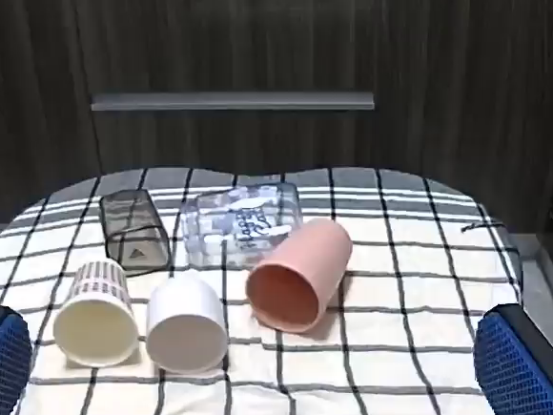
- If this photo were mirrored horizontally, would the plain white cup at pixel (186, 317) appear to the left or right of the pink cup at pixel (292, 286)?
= right
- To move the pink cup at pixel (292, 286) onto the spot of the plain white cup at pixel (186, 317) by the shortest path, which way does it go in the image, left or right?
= left
